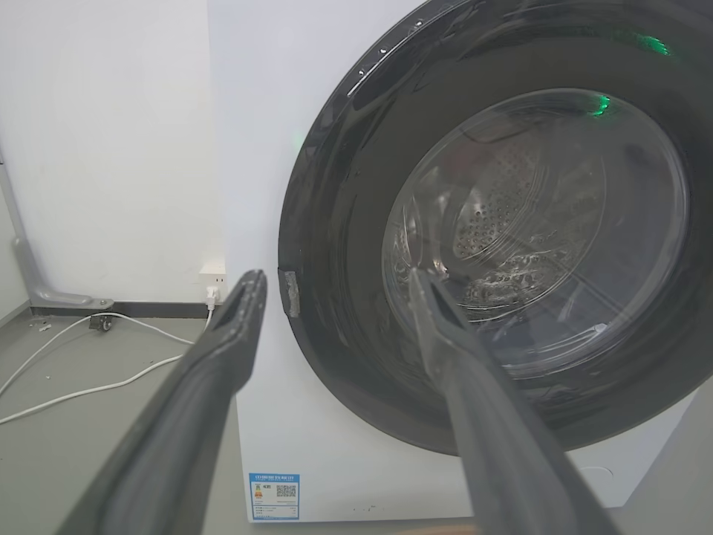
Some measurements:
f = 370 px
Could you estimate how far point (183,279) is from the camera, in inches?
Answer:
Approximately 41.2 inches
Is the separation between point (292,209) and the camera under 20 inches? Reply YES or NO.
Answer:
YES
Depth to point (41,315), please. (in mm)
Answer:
Approximately 1051 millimeters
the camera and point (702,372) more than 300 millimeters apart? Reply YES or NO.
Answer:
YES
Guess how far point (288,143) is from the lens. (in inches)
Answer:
Approximately 12.1 inches
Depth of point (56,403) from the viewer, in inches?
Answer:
Approximately 30.8 inches
